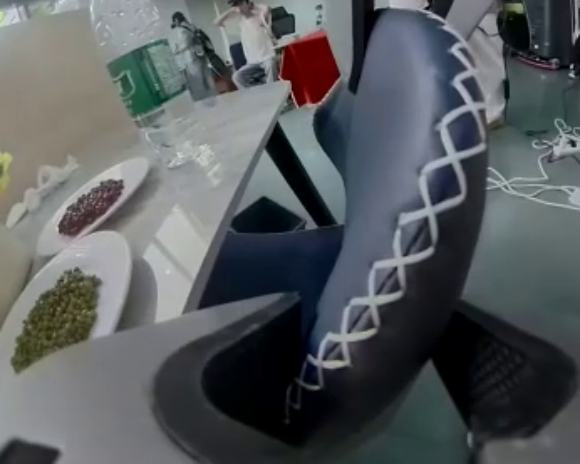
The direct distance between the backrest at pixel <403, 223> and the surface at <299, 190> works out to 0.453 m.
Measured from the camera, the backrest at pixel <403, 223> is 0.074 m away.
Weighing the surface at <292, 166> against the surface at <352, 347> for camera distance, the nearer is the surface at <352, 347>.
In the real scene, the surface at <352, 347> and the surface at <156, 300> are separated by 0.109 m, point to point.
